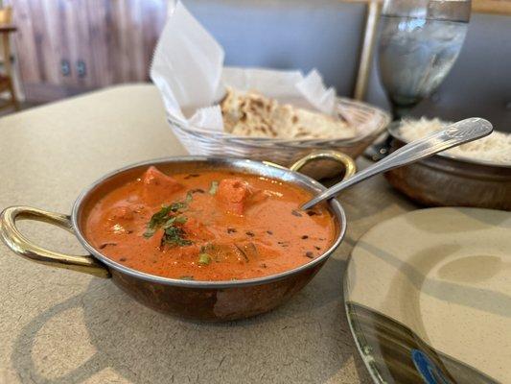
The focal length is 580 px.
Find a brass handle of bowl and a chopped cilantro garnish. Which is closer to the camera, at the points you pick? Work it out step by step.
Brass handle of bowl: pixel (328, 156), depth ≈ 37.3 cm
Chopped cilantro garnish: pixel (170, 224), depth ≈ 30.2 cm
Compare the depths: 30.2 < 37.3
Closer to the camera: chopped cilantro garnish
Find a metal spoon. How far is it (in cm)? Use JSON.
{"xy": [415, 152], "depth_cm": 32.4}
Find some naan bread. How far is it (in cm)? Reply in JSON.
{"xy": [277, 119], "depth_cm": 48.5}
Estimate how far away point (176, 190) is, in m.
0.35
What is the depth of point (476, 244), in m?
0.35
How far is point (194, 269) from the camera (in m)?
0.28
